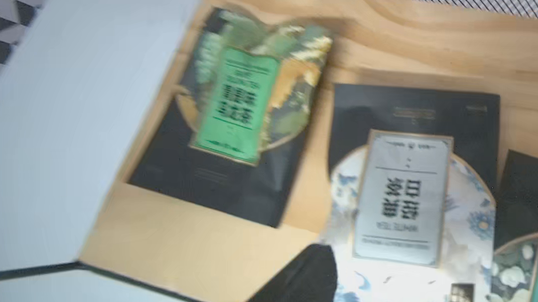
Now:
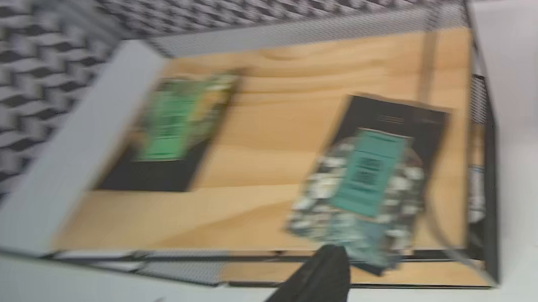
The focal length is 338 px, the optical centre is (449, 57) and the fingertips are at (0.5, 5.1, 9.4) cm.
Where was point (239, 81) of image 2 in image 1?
[334, 47]
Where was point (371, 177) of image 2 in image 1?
out of view
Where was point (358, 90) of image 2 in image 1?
out of view
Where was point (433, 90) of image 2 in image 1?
out of view
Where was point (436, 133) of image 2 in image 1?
out of view
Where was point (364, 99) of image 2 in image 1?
out of view
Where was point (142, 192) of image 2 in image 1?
[206, 209]
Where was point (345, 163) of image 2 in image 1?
[529, 282]
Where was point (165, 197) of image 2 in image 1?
[244, 227]
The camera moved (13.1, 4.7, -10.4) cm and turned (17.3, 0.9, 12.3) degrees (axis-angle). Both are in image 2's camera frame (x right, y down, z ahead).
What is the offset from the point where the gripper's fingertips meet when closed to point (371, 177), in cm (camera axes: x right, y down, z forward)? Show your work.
Match in image 1: out of view, so can't triangulate
Depth ≈ 20.7 cm
Right of the camera ≈ -4.9 cm
Down from the camera ≈ 6.9 cm
From the fingertips = (right, down, depth) - fingertips = (-4.9, 6.9, 20.7) - (0.5, 5.1, 9.4) = (-5.4, 1.8, 11.3) cm
Between the fingers? no
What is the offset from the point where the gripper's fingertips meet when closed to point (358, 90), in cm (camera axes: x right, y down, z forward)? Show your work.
Match in image 1: out of view, so can't triangulate
Depth ≈ 24.7 cm
Right of the camera = (x - centre x) * depth / focal length = (358 - 449) * 24.7 / 338 = -6.6 cm
Down from the camera = (y - centre y) * depth / focal length = (90 - 57) * 24.7 / 338 = 2.4 cm
From the fingertips = (right, down, depth) - fingertips = (-6.6, 2.4, 24.7) - (0.5, 5.1, 9.4) = (-7.1, -2.7, 15.3) cm
Between the fingers? no
